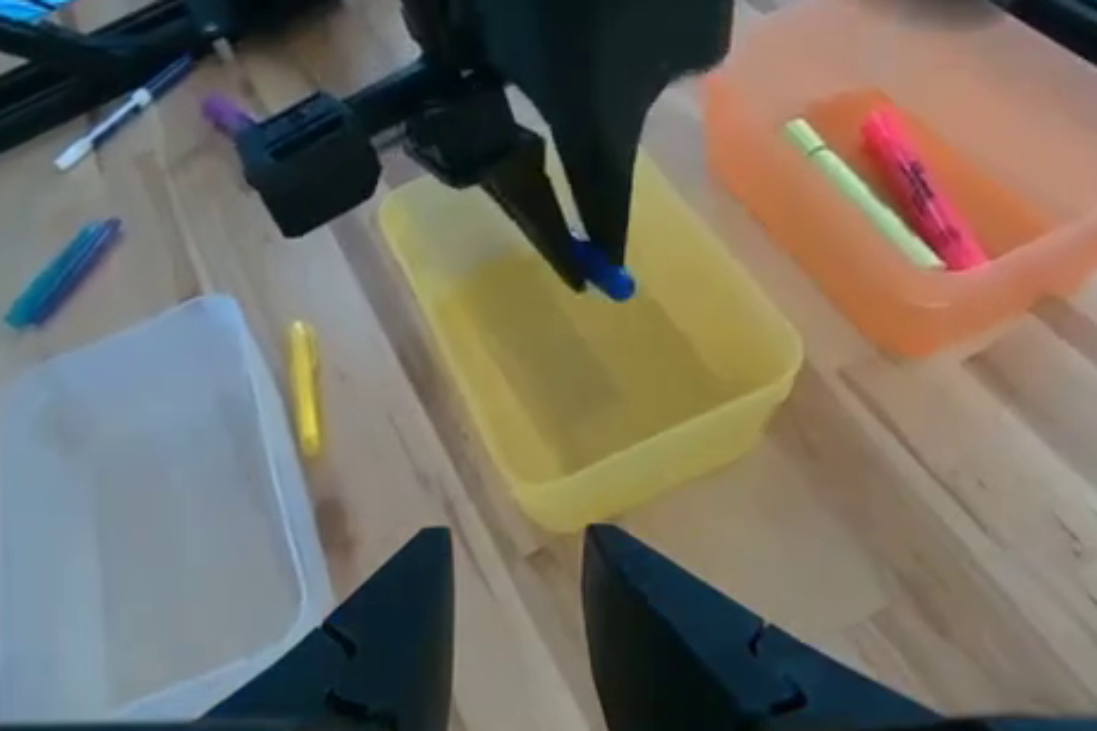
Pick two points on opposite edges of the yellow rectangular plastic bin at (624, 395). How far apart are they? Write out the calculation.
Actual size: about 14.3 cm
Edges: (456, 376), (723, 249)
Size in the image = sqrt((723 - 456)^2 + (376 - 249)^2) = 296 px
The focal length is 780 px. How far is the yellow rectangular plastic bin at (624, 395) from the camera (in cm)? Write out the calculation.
Distance = focal length * actual size / size in the image = 780 * 14.3 / 296 = 37.7 cm
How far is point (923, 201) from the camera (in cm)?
37.1
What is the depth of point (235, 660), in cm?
34.6
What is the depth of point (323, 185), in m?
0.215
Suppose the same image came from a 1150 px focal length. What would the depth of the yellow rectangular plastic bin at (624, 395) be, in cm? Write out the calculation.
Distance = focal length * actual size / size in the image = 1150 * 14.3 / 296 = 55.6 cm
